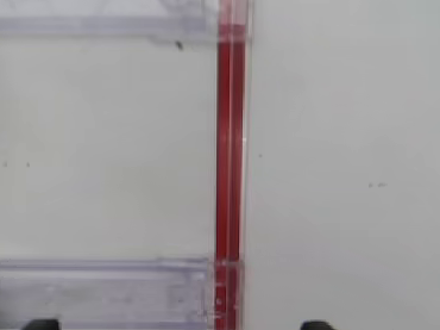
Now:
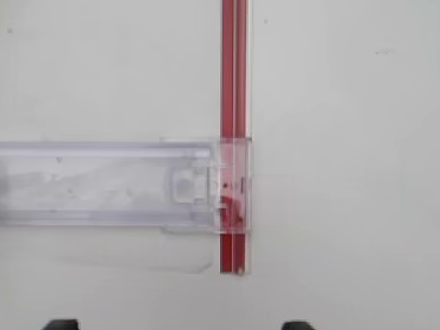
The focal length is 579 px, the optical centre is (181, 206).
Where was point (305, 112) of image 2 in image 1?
[295, 237]
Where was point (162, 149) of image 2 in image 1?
[158, 267]
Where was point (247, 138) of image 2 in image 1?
[241, 262]
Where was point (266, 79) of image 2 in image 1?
[259, 207]
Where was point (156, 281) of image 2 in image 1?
out of view
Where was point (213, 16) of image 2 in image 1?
[207, 150]
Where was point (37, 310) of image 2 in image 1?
out of view
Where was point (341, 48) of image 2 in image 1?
[333, 181]
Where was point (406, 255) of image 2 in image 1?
out of view
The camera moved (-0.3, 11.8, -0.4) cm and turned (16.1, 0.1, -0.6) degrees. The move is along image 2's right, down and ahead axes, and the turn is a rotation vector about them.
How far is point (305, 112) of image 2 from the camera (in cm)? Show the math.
Same point in image 1: (295, 237)
Lens distortion: small
Without the rotation = (295, 237) rotated by (-16.1, -0.1, 0.6) degrees = (299, 408)
Shift in y = 408 − 112 = 296 px
Pixels from centre = 408 − 206 = 202 px
Depth = (focal length × move down − pixels from centre × move ahead) ÷ shift = (579 × 11.8 − 202 × (-0.4)) ÷ 296 = (6832.2 − (-80.8)) ÷ 296 = 6913 ÷ 296 = 23.4 cm
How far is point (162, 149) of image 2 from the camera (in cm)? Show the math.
Same point in image 1: (158, 267)
Lens distortion: small
Without the rotation = (158, 267) rotated by (-16.1, -0.1, 0.6) degrees = (154, 441)
Shift in y = 441 − 149 = 292 px
Pixels from centre = 441 − 206 = 235 px
Depth = (focal length × move down − pixels from centre × move ahead) ÷ shift = (579 × 11.8 − 235 × (-0.4)) ÷ 292 = (6832.2 − (-94)) ÷ 292 = 6926.2 ÷ 292 = 23.7 cm
